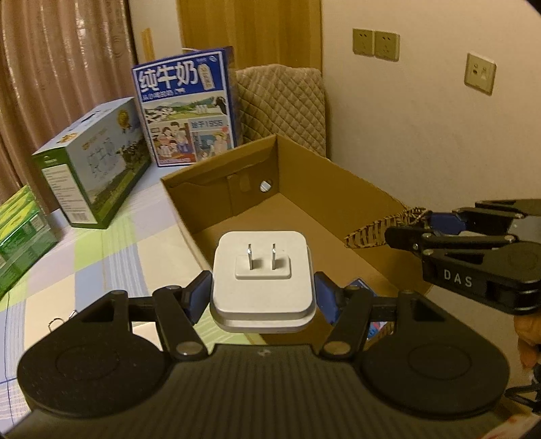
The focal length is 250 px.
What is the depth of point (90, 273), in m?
0.378
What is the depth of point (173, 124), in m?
0.550
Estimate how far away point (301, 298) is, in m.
0.125
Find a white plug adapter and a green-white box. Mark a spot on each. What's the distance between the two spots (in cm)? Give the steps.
White plug adapter: at (262, 270), depth ≈ 13.4 cm
Green-white box: at (94, 161), depth ≈ 42.0 cm
Offset across the image ≈ 36.7 cm
Depth offset = 42.0 - 13.4 = 28.6 cm
Total distance = sqrt(offset across the image^2 + depth offset^2) = sqrt(36.7^2 + 28.6^2) = 46.5 cm
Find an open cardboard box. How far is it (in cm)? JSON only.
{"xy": [337, 189], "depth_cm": 35.6}
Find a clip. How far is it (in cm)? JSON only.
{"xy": [385, 225], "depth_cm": 19.6}
